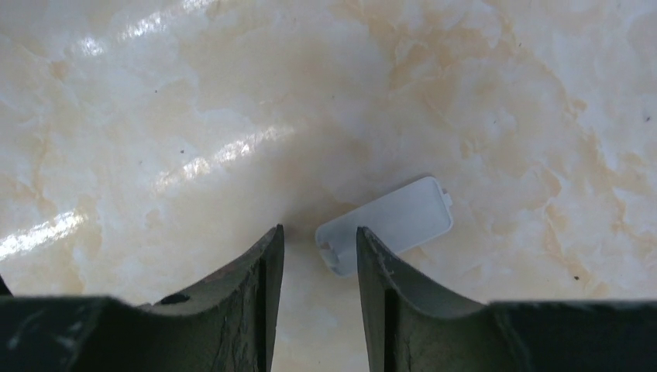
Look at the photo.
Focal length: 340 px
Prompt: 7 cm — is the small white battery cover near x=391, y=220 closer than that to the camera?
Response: no

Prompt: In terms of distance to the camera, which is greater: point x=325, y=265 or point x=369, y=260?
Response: point x=325, y=265

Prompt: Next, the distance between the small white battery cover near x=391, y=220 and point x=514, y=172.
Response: 6.0 cm

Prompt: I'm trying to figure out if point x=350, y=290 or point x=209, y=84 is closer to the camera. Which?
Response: point x=209, y=84

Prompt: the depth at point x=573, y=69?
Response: 14.4 cm

